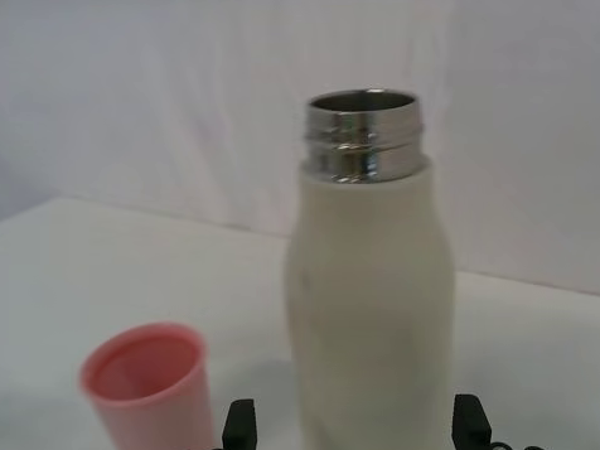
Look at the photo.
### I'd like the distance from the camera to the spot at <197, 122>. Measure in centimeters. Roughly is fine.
57 centimeters

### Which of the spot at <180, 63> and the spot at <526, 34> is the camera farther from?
The spot at <180, 63>

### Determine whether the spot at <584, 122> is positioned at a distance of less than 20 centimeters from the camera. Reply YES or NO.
NO

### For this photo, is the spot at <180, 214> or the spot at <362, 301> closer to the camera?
The spot at <362, 301>

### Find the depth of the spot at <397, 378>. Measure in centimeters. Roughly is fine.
18 centimeters

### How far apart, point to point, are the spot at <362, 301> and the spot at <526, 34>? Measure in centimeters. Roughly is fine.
30 centimeters

